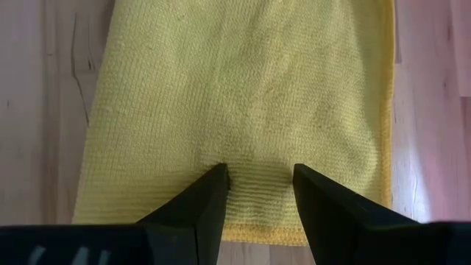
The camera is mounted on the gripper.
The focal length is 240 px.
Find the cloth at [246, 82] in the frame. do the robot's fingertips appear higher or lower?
Lower
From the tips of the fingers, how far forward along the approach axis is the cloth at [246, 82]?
0.6 inches
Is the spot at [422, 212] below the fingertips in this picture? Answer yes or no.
Yes
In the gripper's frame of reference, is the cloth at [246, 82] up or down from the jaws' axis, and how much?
Up by 1.5 inches
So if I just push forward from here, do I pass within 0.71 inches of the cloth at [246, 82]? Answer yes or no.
No
